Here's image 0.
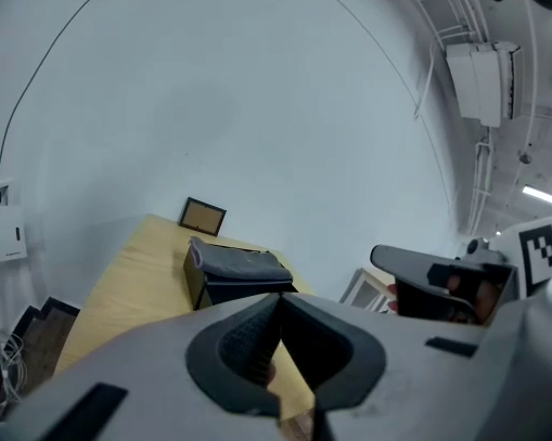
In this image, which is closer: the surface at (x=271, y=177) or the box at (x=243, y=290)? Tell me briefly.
The box at (x=243, y=290) is nearer the lens.
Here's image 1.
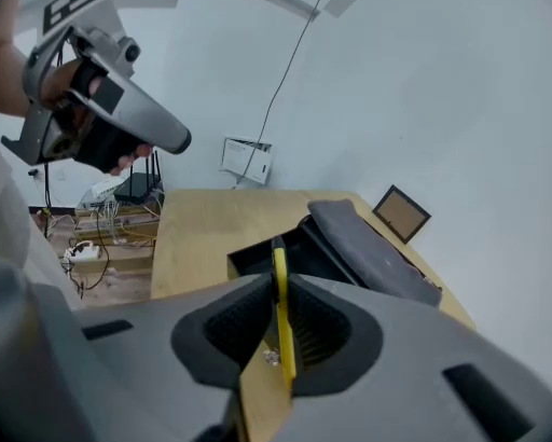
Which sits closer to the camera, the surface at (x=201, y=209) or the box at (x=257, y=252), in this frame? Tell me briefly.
Looks like the box at (x=257, y=252).
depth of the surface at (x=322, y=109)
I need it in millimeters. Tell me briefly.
660 millimeters or so.
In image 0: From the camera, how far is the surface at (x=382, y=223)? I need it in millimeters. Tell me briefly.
About 1122 millimeters.
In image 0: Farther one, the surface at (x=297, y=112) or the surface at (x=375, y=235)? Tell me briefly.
It's the surface at (x=375, y=235).
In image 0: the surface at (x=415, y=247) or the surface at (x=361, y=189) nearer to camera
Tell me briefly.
Pretty sure it's the surface at (x=361, y=189).
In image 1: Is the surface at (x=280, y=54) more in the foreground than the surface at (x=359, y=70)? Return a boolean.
false
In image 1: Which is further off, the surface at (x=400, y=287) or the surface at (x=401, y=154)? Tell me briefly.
It would be the surface at (x=401, y=154).
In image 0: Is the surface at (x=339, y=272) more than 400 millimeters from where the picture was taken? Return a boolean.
true
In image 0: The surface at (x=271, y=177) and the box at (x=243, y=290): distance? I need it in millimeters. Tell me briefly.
approx 457 millimeters
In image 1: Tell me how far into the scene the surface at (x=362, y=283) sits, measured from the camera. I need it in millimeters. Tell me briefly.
Close to 196 millimeters.
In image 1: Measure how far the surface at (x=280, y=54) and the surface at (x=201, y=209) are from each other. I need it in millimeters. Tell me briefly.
About 868 millimeters.
